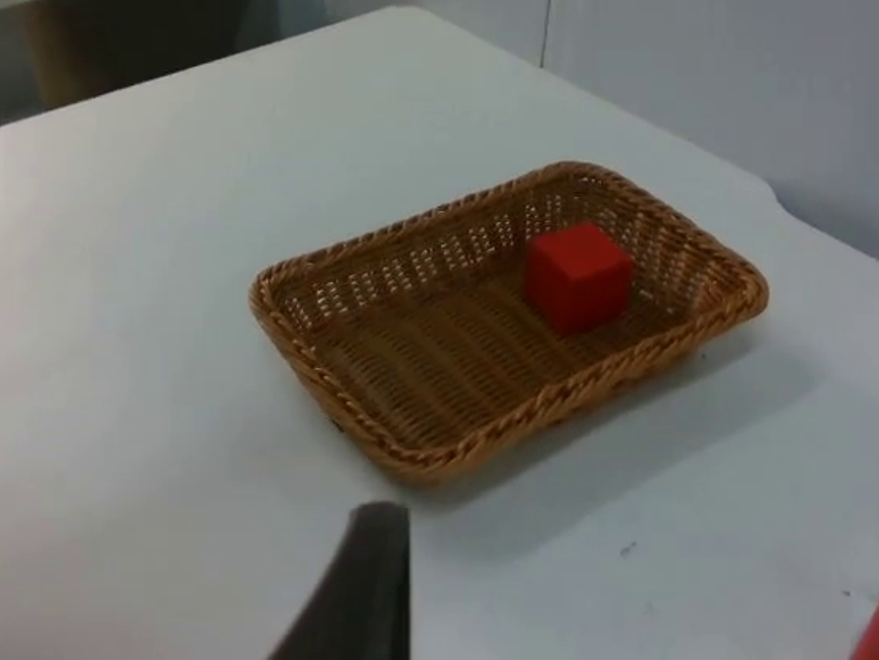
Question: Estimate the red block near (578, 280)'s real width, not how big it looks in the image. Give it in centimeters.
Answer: About 7.4cm.

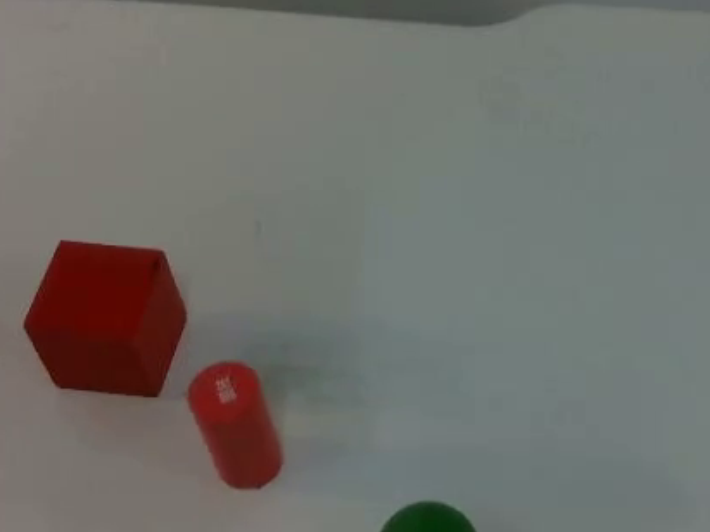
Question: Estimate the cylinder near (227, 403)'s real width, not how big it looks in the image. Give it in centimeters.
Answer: About 2.7cm.

